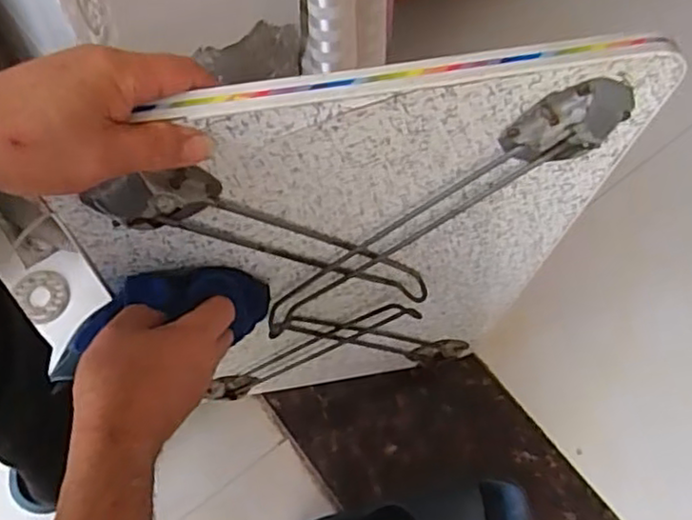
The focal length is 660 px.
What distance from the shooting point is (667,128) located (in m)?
1.118

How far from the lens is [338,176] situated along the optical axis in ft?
1.416

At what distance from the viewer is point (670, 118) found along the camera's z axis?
1.127 m

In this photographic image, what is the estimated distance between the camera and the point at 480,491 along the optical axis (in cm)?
80.7

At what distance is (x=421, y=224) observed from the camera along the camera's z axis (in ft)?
1.694

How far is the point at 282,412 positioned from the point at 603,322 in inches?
18.38

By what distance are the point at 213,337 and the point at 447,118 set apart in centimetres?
21.7

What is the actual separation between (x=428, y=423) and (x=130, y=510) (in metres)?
0.582

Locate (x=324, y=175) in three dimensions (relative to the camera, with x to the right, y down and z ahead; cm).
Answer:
(-1.4, -5.4, 42.6)

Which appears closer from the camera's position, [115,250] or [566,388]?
[115,250]

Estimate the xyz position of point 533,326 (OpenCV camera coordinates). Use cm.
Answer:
(26.8, 9.4, 98.4)

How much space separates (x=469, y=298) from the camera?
0.707 m

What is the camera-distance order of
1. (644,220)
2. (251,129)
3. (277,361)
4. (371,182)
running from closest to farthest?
1. (251,129)
2. (371,182)
3. (277,361)
4. (644,220)

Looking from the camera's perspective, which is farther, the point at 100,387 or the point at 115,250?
the point at 115,250

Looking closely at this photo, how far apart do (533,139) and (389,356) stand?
47.5cm

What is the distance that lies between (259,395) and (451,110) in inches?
23.39

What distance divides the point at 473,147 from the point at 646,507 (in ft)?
2.052

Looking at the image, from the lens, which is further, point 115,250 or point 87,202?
point 115,250

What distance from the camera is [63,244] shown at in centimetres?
95.4

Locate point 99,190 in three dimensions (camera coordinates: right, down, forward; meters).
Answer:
(-0.144, -0.041, 0.376)

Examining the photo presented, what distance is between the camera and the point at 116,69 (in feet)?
1.047

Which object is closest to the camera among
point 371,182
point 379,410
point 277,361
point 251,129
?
point 251,129

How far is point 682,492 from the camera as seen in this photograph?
2.794 feet
